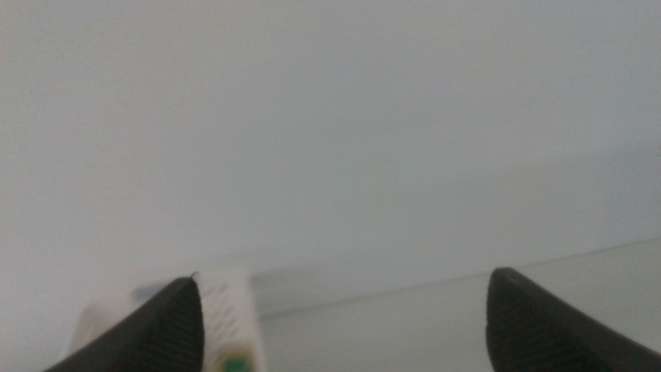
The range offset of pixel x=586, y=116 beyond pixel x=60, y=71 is 15.1 centimeters.
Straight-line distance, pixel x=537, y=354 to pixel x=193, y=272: 58.2 centimeters.
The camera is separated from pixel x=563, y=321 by 8.8 centimeters.
